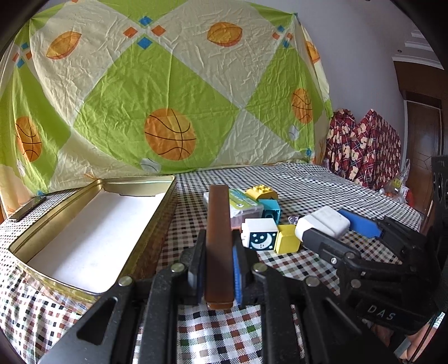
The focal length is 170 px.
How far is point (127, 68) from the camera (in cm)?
33.9
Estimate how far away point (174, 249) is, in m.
0.202
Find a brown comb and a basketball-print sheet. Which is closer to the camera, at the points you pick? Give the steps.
Brown comb: pixel (220, 294), depth ≈ 8.0 cm
Basketball-print sheet: pixel (111, 87), depth ≈ 34.1 cm
Comparison: 8.0 < 34.1
Answer: brown comb
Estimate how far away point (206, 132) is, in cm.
50.1
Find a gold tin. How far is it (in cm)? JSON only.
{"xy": [140, 264], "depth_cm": 13.0}
